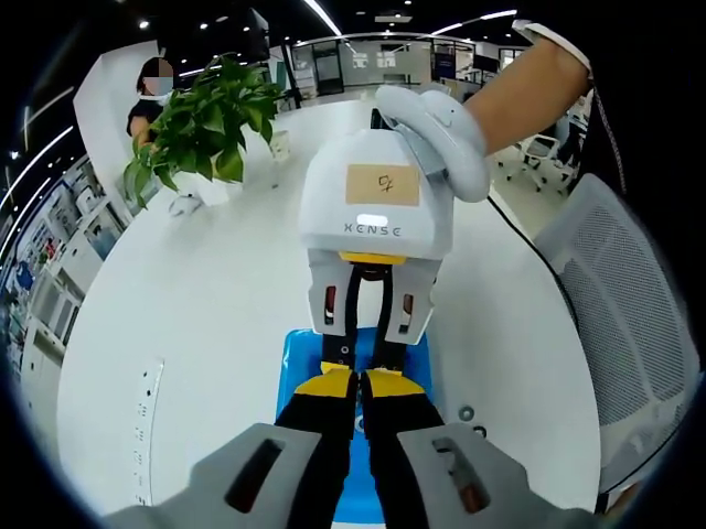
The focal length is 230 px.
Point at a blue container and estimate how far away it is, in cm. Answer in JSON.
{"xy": [300, 347], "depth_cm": 20.2}
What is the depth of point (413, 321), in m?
0.147
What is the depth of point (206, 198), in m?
0.475
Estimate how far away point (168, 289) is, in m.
0.318
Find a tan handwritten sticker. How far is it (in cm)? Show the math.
Position in the image: (371, 184)
Edge pixels: (346, 183), (418, 186)
Size in the image = √((418 − 346)² + (186 − 183)²) = 72 px
Physical size ≈ 2.5 cm
Distance = focal length × physical size ÷ size in the image = 230 × 2.5 ÷ 72 = 8.0 cm
